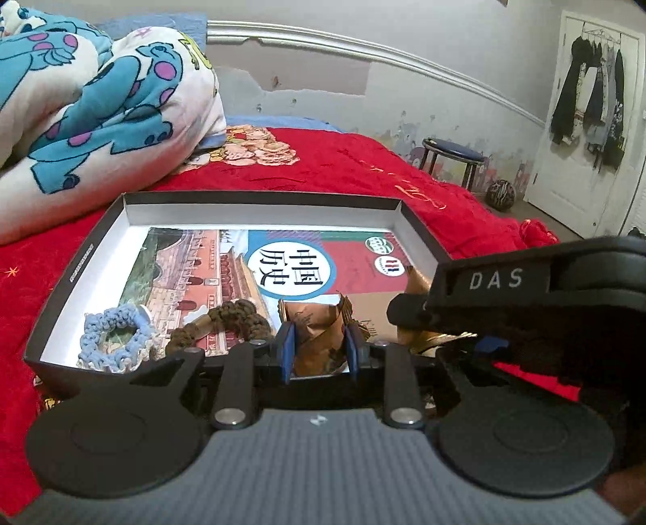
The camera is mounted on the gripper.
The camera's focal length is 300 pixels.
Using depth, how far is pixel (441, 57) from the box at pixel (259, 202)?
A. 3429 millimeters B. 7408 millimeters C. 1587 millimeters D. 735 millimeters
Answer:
C
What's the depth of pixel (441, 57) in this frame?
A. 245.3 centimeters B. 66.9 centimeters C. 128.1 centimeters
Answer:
C
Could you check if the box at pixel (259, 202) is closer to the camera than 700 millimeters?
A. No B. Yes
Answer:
B
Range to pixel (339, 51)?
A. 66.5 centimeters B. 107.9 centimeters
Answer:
B
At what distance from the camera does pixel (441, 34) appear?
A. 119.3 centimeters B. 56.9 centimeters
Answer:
A
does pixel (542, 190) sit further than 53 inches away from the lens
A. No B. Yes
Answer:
B
